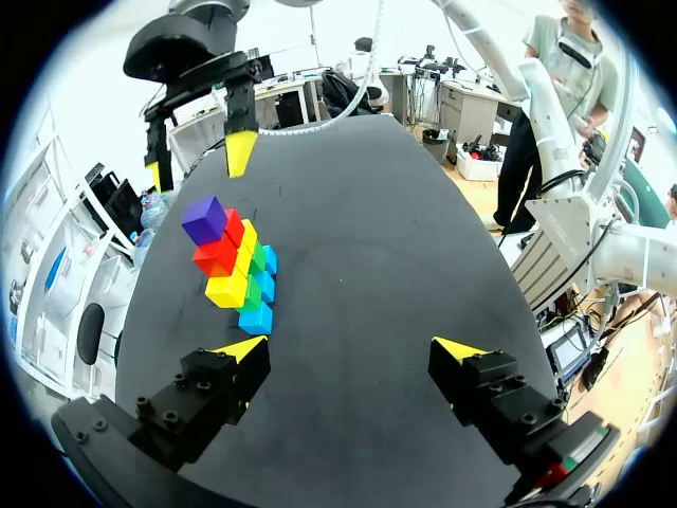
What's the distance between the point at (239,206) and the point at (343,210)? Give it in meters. Estimated: 0.215 meters.
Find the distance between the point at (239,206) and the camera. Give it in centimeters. Its depth is about 40.1 centimeters.
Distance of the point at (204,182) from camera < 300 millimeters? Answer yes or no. No.
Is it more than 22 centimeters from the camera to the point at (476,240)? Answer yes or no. Yes.
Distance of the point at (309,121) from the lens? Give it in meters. It's about 2.201 meters away.
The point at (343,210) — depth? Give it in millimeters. The point at (343,210) sits about 360 millimeters away.
